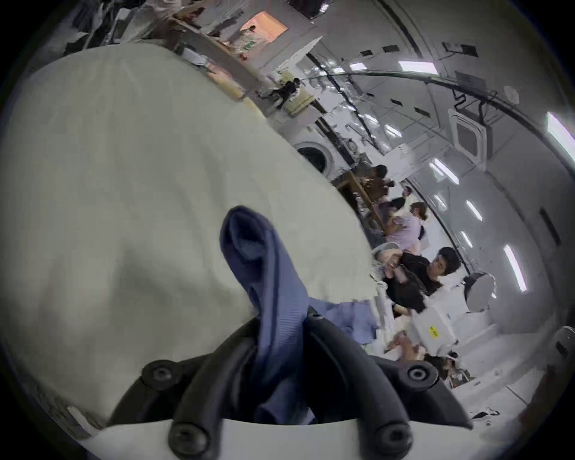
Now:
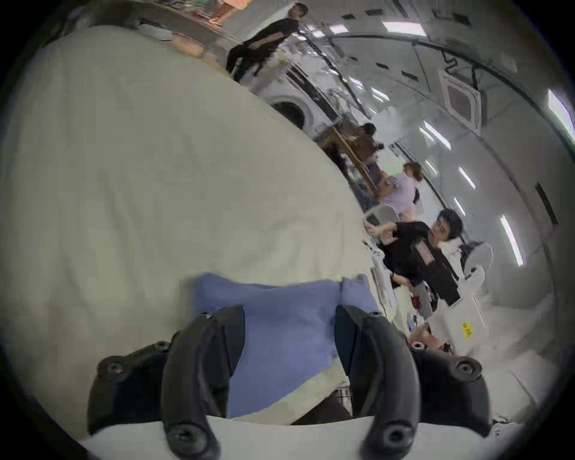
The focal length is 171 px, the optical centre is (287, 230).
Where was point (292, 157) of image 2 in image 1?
[318, 206]
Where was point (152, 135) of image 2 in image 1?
[242, 193]
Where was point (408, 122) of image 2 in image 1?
[419, 159]
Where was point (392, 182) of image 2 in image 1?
[399, 221]
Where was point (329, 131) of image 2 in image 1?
[346, 175]
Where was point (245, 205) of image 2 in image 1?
[297, 247]
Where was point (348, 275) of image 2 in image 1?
[357, 299]
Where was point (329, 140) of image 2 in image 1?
[345, 183]
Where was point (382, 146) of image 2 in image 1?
[393, 184]
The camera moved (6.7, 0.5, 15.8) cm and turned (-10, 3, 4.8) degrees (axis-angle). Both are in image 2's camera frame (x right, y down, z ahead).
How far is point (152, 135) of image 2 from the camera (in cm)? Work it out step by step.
In image 1: (242, 193)
Lens distortion: too large to triangulate
Estimated depth ≈ 16.5 cm
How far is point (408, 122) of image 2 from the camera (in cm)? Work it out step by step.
In image 1: (419, 159)
Lens distortion: too large to triangulate
Estimated depth ≈ 470.7 cm
